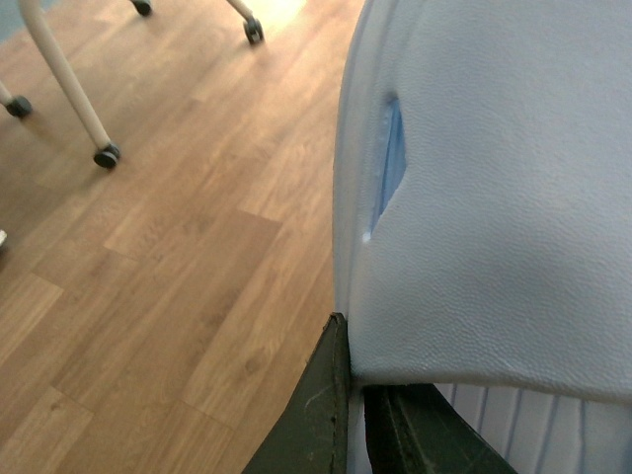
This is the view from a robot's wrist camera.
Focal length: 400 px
what depth is pixel (x=307, y=66) at
In centimeters, please. about 99.0 cm
what depth is pixel (x=407, y=304) at
In centimeters, please. about 6.7 cm
what depth is pixel (x=170, y=270) at
In centimeters, please. about 71.4 cm
what depth is pixel (x=477, y=211) at
In centimeters, please. about 6.1 cm
what depth is pixel (x=139, y=437) at
In centimeters, please. about 56.5 cm
what depth is pixel (x=428, y=294) at
In centimeters, please. about 6.4 cm
